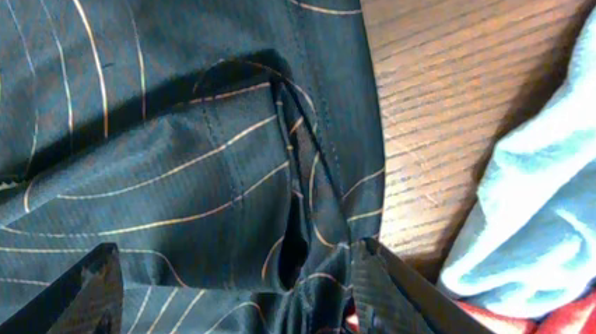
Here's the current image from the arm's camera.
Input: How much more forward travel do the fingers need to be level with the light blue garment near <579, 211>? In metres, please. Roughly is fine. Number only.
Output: 0.04
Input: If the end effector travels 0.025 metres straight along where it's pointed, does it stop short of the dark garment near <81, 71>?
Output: yep
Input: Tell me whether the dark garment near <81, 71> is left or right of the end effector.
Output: left
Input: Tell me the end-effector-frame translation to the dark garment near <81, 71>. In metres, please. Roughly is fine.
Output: left by 0.04; up by 0.03; forward by 0.05
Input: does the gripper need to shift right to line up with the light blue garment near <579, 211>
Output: yep
